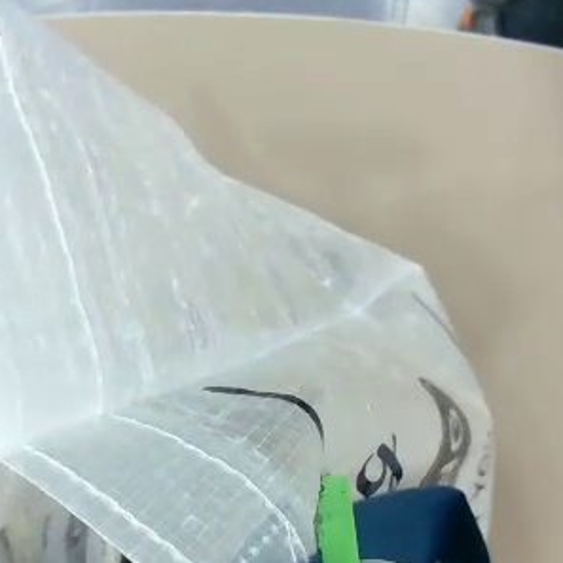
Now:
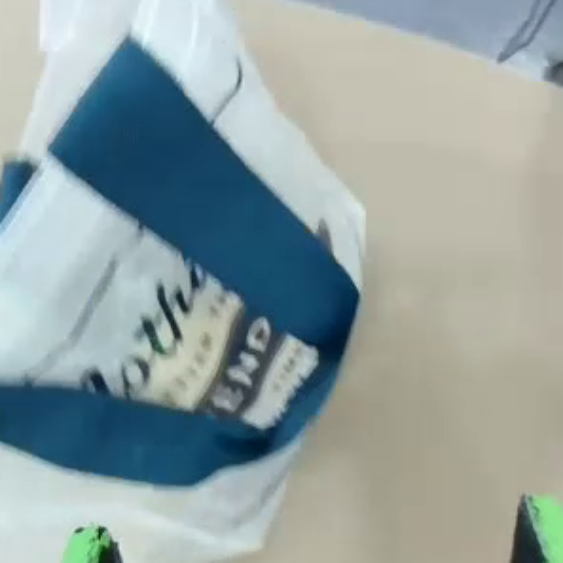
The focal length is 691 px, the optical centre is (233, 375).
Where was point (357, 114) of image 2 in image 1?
[352, 141]
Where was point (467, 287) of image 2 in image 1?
[539, 330]
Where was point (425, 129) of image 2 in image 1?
[442, 143]
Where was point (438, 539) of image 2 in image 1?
out of view
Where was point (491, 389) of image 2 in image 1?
out of view
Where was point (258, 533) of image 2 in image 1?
out of view
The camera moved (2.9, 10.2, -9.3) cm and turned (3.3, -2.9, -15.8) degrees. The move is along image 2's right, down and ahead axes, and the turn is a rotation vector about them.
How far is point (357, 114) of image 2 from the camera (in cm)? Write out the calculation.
Same point in image 1: (352, 141)
Lens distortion: too large to triangulate
Depth by eye ≈ 47.0 cm
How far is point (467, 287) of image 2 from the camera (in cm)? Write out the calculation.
Same point in image 1: (539, 330)
Lens distortion: too large to triangulate
Depth by eye ≈ 43.6 cm
